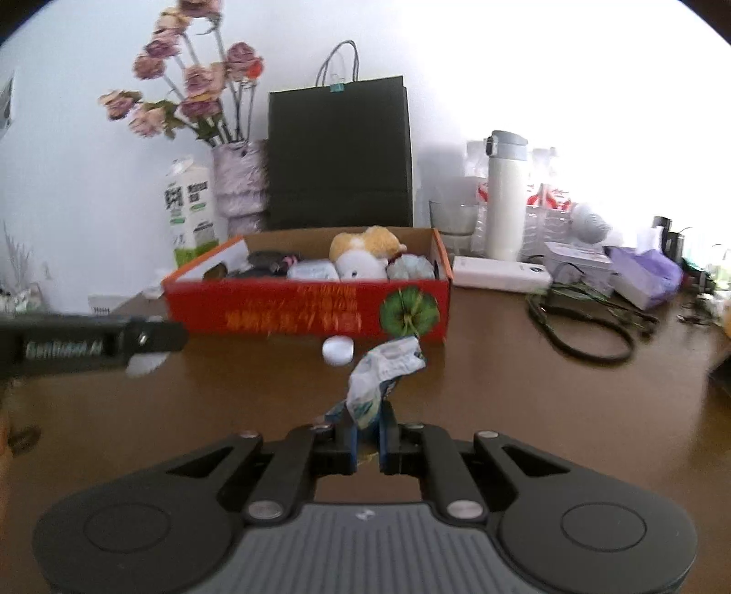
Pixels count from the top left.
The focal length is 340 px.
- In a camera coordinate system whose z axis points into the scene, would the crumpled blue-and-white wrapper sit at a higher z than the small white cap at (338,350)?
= no
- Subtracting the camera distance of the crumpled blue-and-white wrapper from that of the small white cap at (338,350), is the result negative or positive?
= positive
